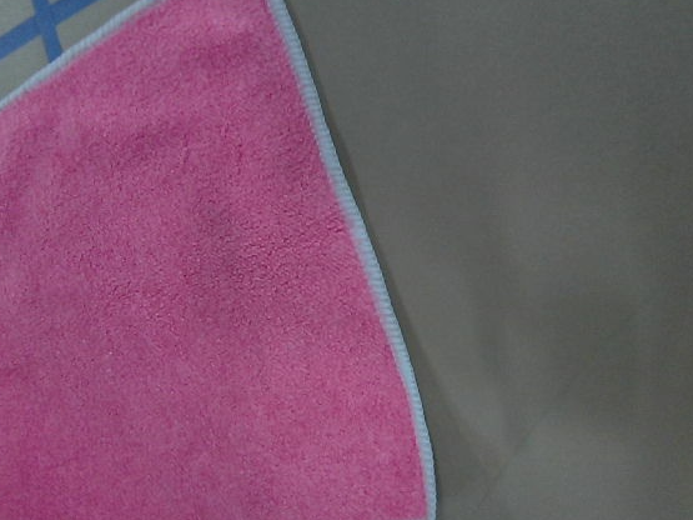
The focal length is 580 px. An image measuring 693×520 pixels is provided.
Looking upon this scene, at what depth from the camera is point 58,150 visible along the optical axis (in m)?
0.275

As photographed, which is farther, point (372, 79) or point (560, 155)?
point (372, 79)

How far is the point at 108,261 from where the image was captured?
0.886 ft

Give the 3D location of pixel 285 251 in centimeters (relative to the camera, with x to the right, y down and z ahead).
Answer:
(-2.5, -0.3, 23.2)

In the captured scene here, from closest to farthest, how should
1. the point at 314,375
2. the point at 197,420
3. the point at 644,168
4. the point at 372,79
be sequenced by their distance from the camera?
the point at 644,168, the point at 372,79, the point at 314,375, the point at 197,420

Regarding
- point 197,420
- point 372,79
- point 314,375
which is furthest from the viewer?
point 197,420

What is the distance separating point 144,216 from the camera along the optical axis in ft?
0.845

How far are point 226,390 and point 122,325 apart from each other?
0.062 metres

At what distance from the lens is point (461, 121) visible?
0.201 metres

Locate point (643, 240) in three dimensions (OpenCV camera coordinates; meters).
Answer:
(0.094, -0.006, 0.183)

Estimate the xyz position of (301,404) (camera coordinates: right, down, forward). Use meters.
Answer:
(-0.018, 0.059, 0.236)

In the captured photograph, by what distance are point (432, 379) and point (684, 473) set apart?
0.086 m

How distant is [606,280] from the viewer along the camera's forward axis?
189 mm

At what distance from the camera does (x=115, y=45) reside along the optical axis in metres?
0.253

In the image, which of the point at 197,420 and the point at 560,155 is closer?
the point at 560,155

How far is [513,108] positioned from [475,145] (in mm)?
17

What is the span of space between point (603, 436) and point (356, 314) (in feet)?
0.315

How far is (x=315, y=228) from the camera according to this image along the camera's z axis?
0.226 meters

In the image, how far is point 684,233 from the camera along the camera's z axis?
178 mm

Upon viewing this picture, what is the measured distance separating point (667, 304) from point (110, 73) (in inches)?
9.43

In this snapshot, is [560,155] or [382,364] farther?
[382,364]

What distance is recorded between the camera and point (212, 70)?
9.22 inches

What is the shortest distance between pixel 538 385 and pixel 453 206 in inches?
2.73
